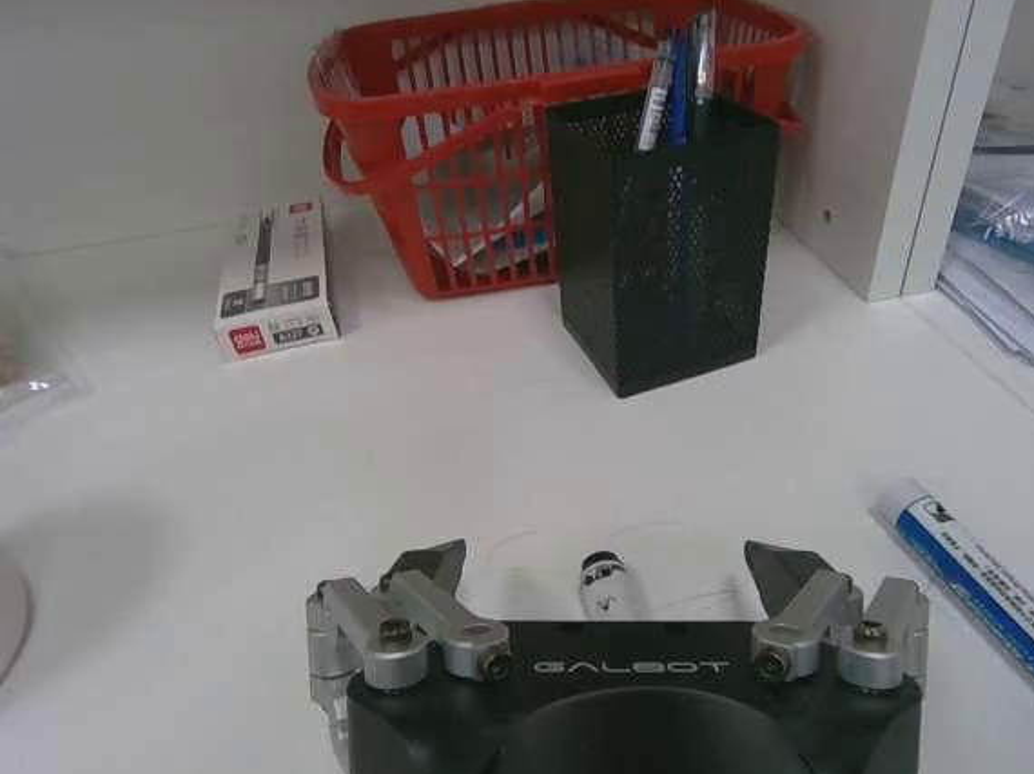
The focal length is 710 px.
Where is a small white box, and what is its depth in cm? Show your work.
Pixel: (278, 278)
Endpoints: (219, 287), (327, 272)
Span in the image = √((327 − 219)² + (287 − 272)²) = 109 px
Actual span ≈ 5.7 cm
Distance from the camera = focal length × actual span ÷ span in the image = 710 × 5.7 ÷ 109 = 37.1 cm
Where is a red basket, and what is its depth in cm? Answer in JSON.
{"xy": [492, 120], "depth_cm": 31.4}
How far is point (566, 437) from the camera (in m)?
0.300
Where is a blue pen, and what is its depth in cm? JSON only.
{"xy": [1020, 642], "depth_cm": 20.1}
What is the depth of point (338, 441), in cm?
30.9
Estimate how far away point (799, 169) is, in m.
0.403
